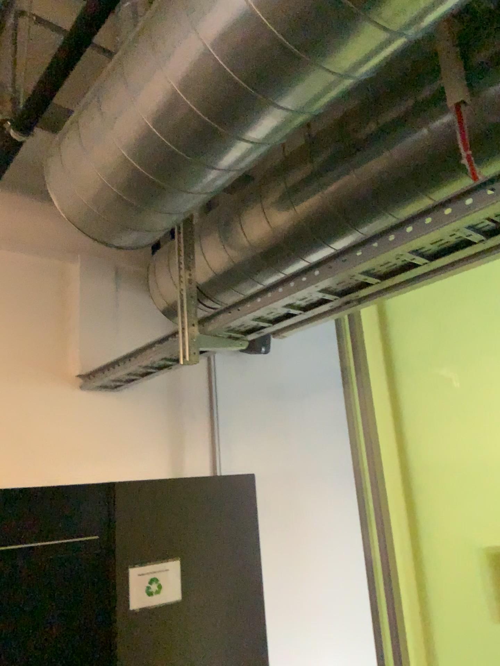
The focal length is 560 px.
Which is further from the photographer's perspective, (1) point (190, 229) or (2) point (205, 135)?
(1) point (190, 229)

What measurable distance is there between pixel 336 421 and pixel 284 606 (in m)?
1.19

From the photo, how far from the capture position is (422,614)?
1.93 m

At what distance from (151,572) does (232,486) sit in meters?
0.49

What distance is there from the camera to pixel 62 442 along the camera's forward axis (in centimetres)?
255

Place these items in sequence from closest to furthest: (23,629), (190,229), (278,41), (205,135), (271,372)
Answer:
(278,41), (205,135), (23,629), (190,229), (271,372)

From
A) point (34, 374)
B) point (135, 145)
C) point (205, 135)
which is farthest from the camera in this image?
point (34, 374)

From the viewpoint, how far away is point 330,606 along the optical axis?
3.27m

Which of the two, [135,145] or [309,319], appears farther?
[309,319]

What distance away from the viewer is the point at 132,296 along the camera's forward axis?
2916mm

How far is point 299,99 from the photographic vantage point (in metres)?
1.04

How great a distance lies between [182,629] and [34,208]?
2.02 metres

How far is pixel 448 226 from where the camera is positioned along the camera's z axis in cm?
124

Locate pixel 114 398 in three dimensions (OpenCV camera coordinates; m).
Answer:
(-0.67, 0.36, 2.77)

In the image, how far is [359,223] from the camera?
1.62 m

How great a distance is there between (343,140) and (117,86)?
66 centimetres

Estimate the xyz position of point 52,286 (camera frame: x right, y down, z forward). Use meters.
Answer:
(-0.96, -0.19, 2.72)

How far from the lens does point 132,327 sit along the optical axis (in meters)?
2.87

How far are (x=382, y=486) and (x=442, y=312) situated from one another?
68cm

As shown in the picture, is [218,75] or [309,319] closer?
[218,75]

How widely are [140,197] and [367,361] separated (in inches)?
47.6

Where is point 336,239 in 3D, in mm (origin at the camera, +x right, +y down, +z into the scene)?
(262, -261, 1675)

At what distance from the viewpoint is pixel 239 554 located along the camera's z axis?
230 centimetres
